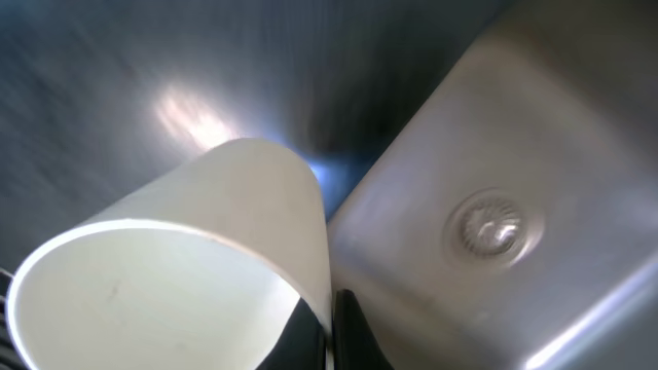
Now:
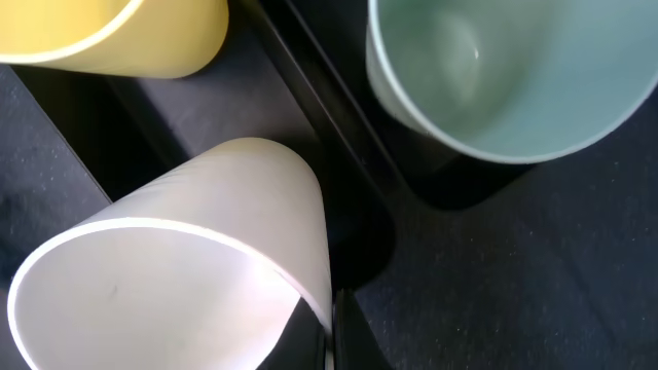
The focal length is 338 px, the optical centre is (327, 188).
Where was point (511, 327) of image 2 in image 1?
out of view
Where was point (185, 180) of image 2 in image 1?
moved
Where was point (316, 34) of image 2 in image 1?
out of view
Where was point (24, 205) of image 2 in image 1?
out of view
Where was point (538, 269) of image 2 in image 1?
out of view
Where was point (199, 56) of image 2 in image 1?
out of view
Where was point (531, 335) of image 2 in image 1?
out of view
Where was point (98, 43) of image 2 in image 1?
out of view
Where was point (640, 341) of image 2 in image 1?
out of view
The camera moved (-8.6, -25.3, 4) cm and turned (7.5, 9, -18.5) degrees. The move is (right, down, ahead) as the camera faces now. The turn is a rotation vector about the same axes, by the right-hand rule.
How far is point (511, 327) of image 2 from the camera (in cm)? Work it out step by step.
Match in image 1: out of view, so can't triangulate
Depth by eye ≈ 16.6 cm
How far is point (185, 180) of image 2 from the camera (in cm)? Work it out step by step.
Match in image 1: it moved, so can't triangulate
Depth by eye ≈ 8.1 cm
